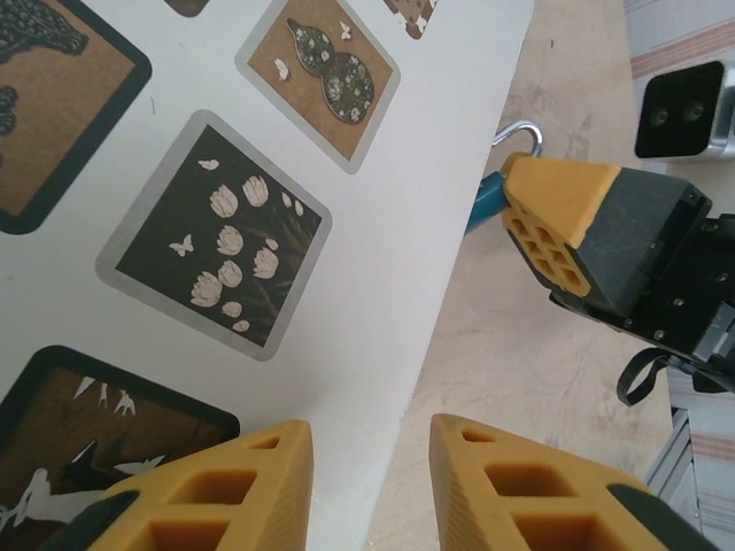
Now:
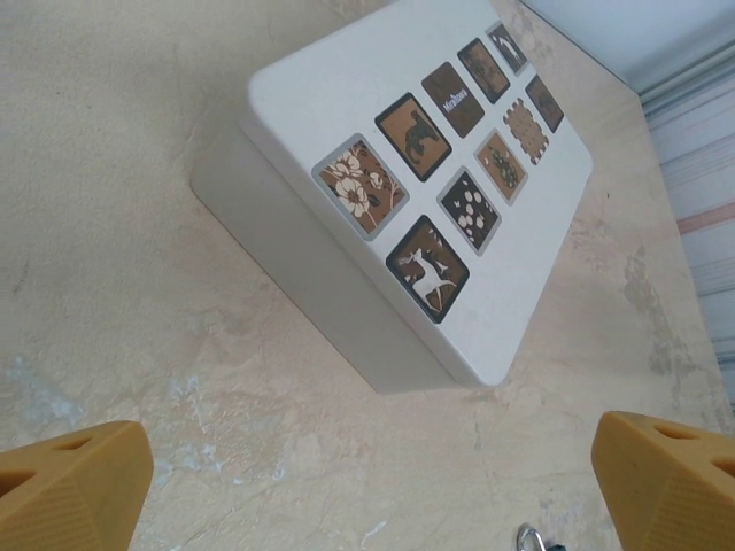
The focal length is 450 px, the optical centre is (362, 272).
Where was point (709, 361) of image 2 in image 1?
hidden
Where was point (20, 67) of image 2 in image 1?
out of view
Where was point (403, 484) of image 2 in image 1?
out of view
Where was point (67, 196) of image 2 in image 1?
out of view
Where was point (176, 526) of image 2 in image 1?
out of view
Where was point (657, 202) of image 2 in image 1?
[613, 41]
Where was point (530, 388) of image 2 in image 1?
[424, 389]
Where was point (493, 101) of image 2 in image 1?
out of view
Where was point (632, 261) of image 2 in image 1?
[574, 140]
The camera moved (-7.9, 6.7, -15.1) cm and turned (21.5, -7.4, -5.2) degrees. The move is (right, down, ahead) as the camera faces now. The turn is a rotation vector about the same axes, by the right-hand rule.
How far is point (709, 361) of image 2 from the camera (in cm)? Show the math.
Match in image 1: hidden, so can't triangulate
Depth ≈ 60.9 cm
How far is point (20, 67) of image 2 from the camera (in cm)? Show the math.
Match in image 1: out of view, so can't triangulate
Depth ≈ 20.7 cm
